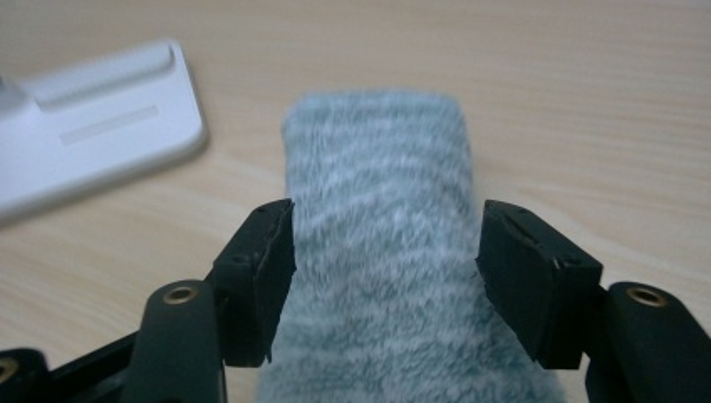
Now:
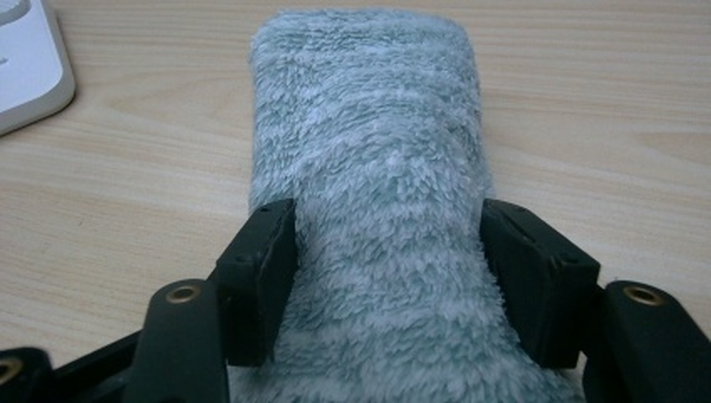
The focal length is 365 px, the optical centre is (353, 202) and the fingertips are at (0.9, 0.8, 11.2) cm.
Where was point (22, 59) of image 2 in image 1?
[169, 111]
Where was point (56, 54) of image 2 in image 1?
[196, 108]
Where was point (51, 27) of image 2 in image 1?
[190, 83]
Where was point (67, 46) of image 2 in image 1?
[202, 101]
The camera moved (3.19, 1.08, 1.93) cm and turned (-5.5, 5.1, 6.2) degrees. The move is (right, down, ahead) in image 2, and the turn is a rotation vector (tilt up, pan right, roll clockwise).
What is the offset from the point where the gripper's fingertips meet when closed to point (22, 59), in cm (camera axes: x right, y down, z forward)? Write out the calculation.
In image 1: (169, 111)
Lens distortion: small
With the camera's turn undone = (169, 111) rotated by (5.5, -5.1, -6.2) degrees = (109, 91)
Shift in x = 109 - 22 = 87 px
Pixels from centre = 109 - 353 = -244 px
Depth = (focal length * move right - pixels from centre * move ahead) / shift = (365 * 3.19 - (-244) * 1.93) / 87 = (1164.35 - (-470.92)) / 87 = 1635.27 / 87 = 18.8 cm
Right of the camera ~ -17.2 cm
Down from the camera ~ -7.4 cm
From the fingertips = (right, down, depth) - fingertips = (-17.2, -7.4, 18.8) - (0.9, 0.8, 11.2) = (-18.1, -8.2, 7.6) cm
Is that point where the fingertips would close? no
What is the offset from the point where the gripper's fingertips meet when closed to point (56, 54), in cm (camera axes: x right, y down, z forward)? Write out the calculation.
In image 1: (196, 108)
Lens distortion: small
With the camera's turn undone = (196, 108) rotated by (5.5, -5.1, -6.2) degrees = (139, 85)
Shift in x = 139 - 56 = 83 px
Pixels from centre = 139 - 353 = -214 px
Depth = (focal length * move right - pixels from centre * move ahead) / shift = (365 * 3.19 - (-214) * 1.93) / 83 = (1164.35 - (-413.02)) / 83 = 1577.37 / 83 = 19.0 cm
Right of the camera ~ -15.7 cm
Down from the camera ~ -7.7 cm
From the fingertips = (right, down, depth) - fingertips = (-15.7, -7.7, 19.0) - (0.9, 0.8, 11.2) = (-16.6, -8.5, 7.8) cm
Is that point where the fingertips would close? no
